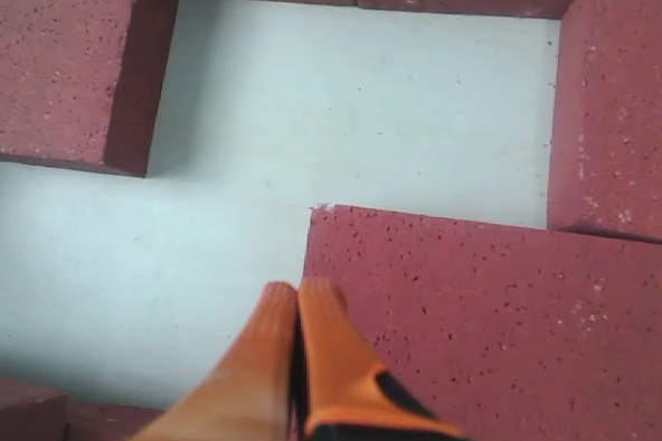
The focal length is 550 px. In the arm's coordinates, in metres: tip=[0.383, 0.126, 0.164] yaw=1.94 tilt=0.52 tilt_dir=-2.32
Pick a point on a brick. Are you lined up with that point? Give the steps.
Brick: at (59, 35)
Spot straight below the gripper: (366, 276)
Offset right in the image ~ -0.169 m
Offset up in the image ~ 0.124 m
Image right, in the arm's axes = (cos(yaw), sin(yaw)) = (cos(1.94), sin(1.94)) = (-0.361, 0.933)
Image up, in the arm's axes = (-sin(yaw), cos(yaw)) = (-0.933, -0.361)
Move = offset right * image right + offset up * image up = -0.169 * (-0.361, 0.933) + 0.124 * (-0.933, -0.361) = (-0.055, -0.202) m
Target = tip + move = (0.383, 0.126) + (-0.055, -0.202) = (0.328, -0.076) m
Distance to move = sqrt((-0.055)**2 + (-0.202)**2) = 0.209 m
Lined up (within 0.02 m)? 0.209 >= 0.02, so no
